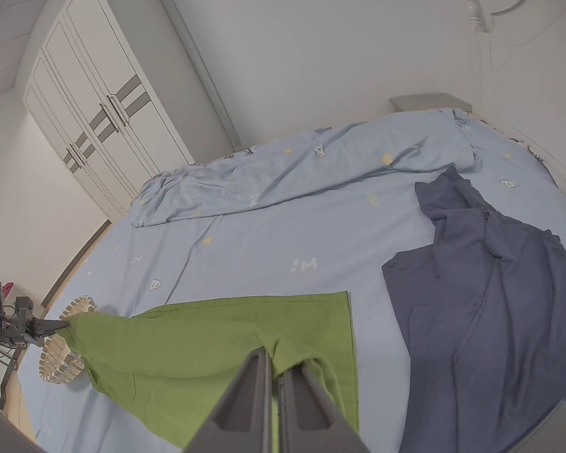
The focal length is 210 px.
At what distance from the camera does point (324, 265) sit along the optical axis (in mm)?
367

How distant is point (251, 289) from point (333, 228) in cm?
21.2

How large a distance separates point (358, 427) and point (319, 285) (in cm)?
21.6

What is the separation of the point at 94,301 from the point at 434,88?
204.1cm

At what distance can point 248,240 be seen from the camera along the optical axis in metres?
0.495

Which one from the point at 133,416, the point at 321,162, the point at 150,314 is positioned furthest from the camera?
the point at 321,162

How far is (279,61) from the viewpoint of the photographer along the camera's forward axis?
115.0 centimetres

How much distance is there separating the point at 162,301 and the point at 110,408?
26.8 cm

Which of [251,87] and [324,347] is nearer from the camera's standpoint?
[324,347]

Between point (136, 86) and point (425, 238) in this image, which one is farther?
point (136, 86)

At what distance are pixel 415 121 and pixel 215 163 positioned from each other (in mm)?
921

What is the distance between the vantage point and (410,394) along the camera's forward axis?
174 mm

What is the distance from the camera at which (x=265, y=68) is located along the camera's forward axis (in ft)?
3.920

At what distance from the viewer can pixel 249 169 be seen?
696 millimetres

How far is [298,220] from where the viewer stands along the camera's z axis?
492mm

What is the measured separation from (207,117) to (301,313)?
1501mm

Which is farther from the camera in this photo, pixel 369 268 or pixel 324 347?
pixel 369 268

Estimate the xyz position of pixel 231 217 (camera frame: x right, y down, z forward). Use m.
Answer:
(-0.153, -0.027, 0.604)

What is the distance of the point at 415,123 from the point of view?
0.547 metres

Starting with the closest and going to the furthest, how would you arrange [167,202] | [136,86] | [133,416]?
[133,416] → [167,202] → [136,86]

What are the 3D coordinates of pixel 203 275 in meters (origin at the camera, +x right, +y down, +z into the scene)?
(-0.184, 0.111, 0.449)

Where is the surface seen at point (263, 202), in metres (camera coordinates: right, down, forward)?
(-0.056, -0.068, 0.583)

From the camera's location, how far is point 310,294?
32.7 cm
